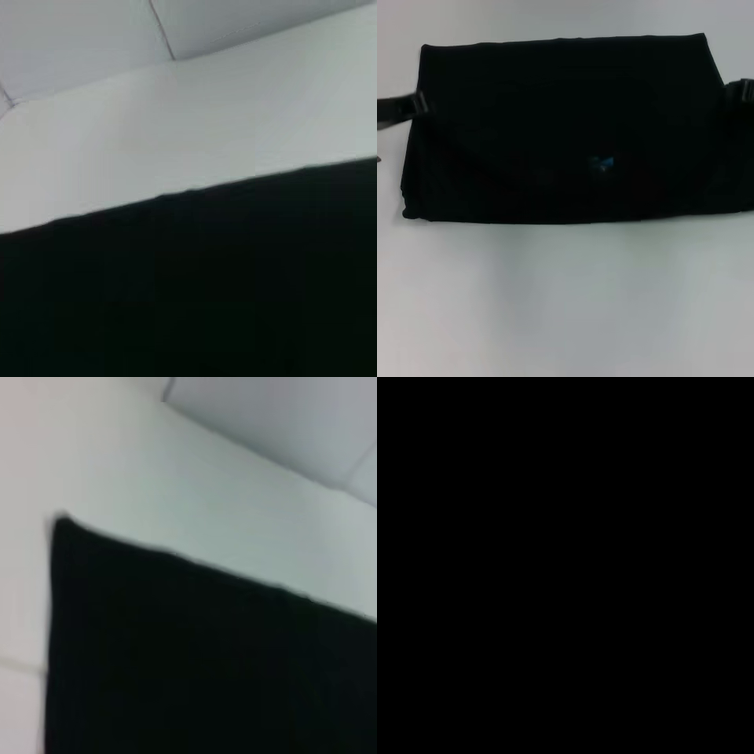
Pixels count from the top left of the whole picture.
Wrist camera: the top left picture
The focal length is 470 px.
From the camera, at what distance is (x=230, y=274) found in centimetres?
40.9

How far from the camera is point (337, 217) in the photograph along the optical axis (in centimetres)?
41.4

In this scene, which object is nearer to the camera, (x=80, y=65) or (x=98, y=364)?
(x=98, y=364)

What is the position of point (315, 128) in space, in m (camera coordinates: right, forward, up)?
(0.145, 0.540, 0.069)

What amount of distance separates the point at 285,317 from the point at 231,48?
1.966 feet

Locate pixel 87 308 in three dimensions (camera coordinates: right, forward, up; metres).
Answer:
(-0.094, 0.450, -0.112)

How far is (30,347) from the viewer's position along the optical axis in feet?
1.440

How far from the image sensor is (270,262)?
0.403m

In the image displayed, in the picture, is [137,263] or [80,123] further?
[80,123]

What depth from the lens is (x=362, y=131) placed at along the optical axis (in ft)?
1.643

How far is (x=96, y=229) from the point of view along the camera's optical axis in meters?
0.552

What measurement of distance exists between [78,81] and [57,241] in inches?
19.99

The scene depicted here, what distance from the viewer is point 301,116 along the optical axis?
572mm

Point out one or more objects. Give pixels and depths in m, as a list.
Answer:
- shirt (213, 282): 0.411 m

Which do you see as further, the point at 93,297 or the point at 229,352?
the point at 93,297

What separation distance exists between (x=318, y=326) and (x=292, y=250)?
8.2 centimetres

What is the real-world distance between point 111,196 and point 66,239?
7.9cm

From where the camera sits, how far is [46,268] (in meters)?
0.529
